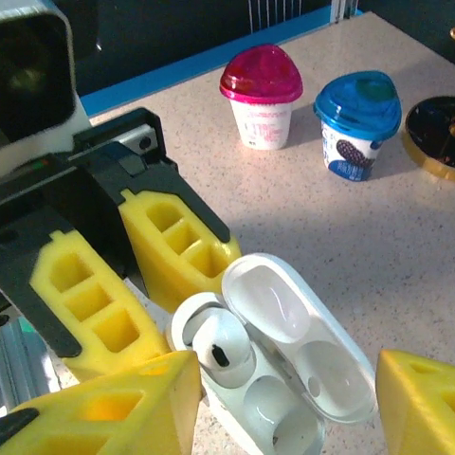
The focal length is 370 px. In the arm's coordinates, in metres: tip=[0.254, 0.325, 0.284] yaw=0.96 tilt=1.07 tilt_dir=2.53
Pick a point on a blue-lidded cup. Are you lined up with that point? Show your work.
Blue-lidded cup: pixel (357, 123)
Spot straight below the gripper: (287, 387)
Gap right in the image ~ 0.079 m
Gap up in the image ~ 0.298 m
Image right, in the arm's axes = (cos(yaw), sin(yaw)) = (cos(0.96), sin(0.96)) = (0.574, 0.819)
Image up, in the arm's axes = (-sin(yaw), cos(yaw)) = (-0.819, 0.574)
Move = gap right * image right + gap up * image up = 0.079 * (0.574, 0.819) + 0.298 * (-0.819, 0.574) = (-0.199, 0.236) m
New position = tip + move = (0.254, 0.325) + (-0.199, 0.236) = (0.055, 0.561) m
Length of the move = sqrt((-0.199)**2 + 0.236**2) = 0.309 m
Lined up (within 0.02 m)? 0.309 >= 0.02, so no
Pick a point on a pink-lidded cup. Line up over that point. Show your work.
Pink-lidded cup: pixel (261, 96)
Spot straight below the gripper: (287, 387)
Gap right in the image ~ -0.027 m
Gap up in the image ~ 0.350 m
Image right, in the arm's axes = (cos(yaw), sin(yaw)) = (cos(0.96), sin(0.96)) = (0.574, 0.819)
Image up, in the arm's axes = (-sin(yaw), cos(yaw)) = (-0.819, 0.574)
Move = gap right * image right + gap up * image up = -0.027 * (0.574, 0.819) + 0.350 * (-0.819, 0.574) = (-0.302, 0.179) m
New position = tip + move = (0.254, 0.325) + (-0.302, 0.179) = (-0.048, 0.504) m
Length of the move = sqrt((-0.302)**2 + 0.179**2) = 0.351 m
Lined up to begin with (within 0.02 m)? 0.351 >= 0.02, so no
